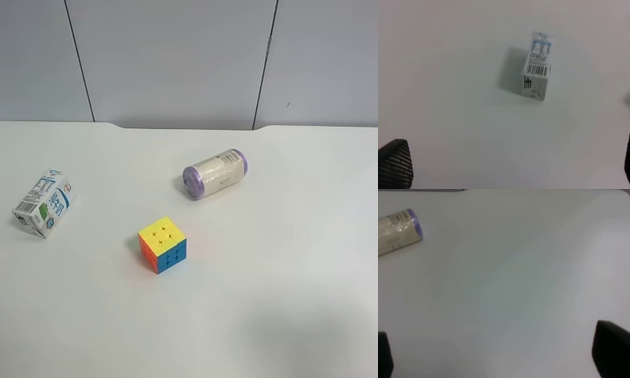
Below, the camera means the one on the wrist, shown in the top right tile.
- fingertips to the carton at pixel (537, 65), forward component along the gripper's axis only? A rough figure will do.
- 0.29 metres
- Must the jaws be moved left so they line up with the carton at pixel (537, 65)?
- Nope
